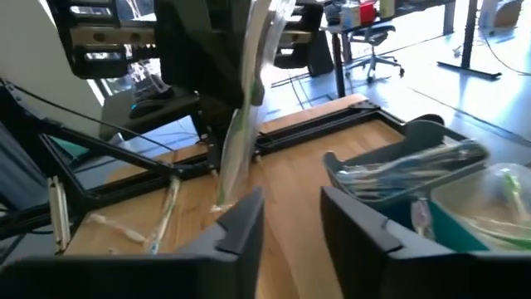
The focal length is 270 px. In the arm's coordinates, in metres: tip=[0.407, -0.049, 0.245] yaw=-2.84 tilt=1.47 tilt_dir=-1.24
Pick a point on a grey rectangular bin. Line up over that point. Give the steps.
Grey rectangular bin: pixel (425, 135)
Where the gripper would land: below the picture
Offset right in the picture ≈ 0.209 m
Offset up in the picture ≈ 0.320 m
Picture right, in the arm's axes = (cos(yaw), sin(yaw)) = (cos(-2.84), sin(-2.84)) = (-0.955, -0.297)
Picture up, in the arm's axes = (-sin(yaw), cos(yaw)) = (0.297, -0.955)
Move = offset right × picture right + offset up × picture up = 0.209 × (-0.955, -0.297) + 0.320 × (0.297, -0.955) = (-0.105, -0.368) m
Target = tip + move = (0.407, -0.049) + (-0.105, -0.368) = (0.302, -0.417) m
Length of the move = √((-0.105)² + (-0.368)²) = 0.383 m
Lined up before the move (within 0.02 m)? 0.383 ≥ 0.02, so no
